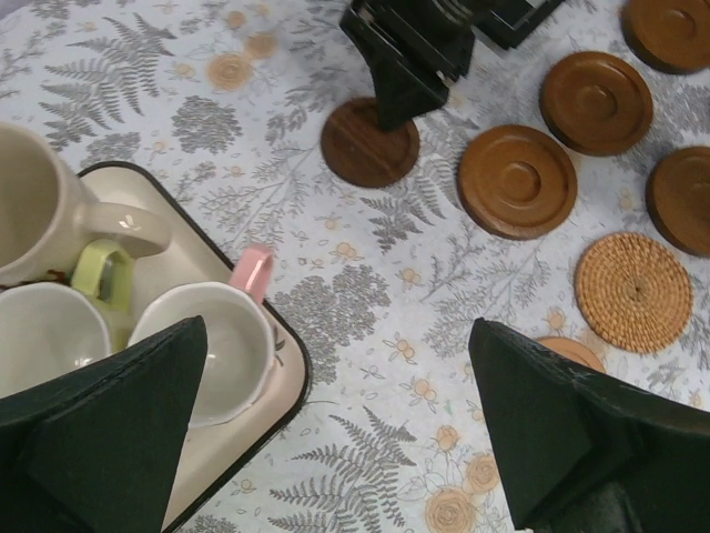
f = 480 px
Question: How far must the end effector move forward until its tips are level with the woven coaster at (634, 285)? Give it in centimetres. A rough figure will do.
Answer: about 18 cm

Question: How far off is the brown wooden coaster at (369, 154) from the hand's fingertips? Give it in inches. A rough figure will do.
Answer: about 12 in

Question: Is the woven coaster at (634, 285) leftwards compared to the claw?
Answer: no

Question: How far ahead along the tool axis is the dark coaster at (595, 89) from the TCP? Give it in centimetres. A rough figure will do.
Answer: about 35 cm

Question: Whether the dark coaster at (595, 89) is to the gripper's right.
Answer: yes

